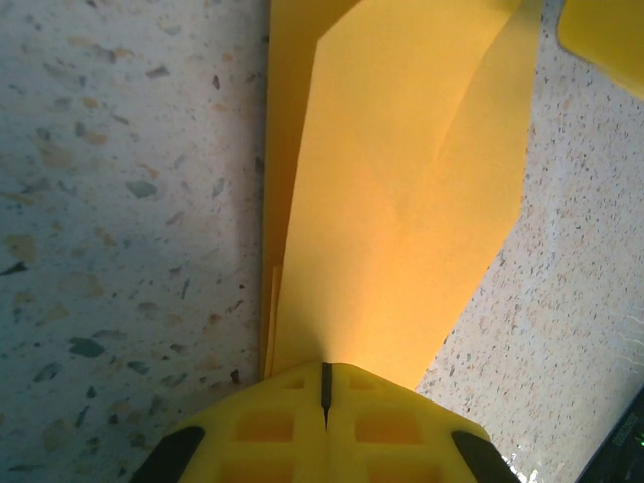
Input: Could you work out the distance between the folded layers at pixel <403, 181> and the point at <256, 320>? Round it. If something is missing from the image, reply NOT_FOUND.
Output: about 5 cm
Input: In this image, which is closer: the point at <620, 110> or the point at <207, 403>?
Output: the point at <207, 403>
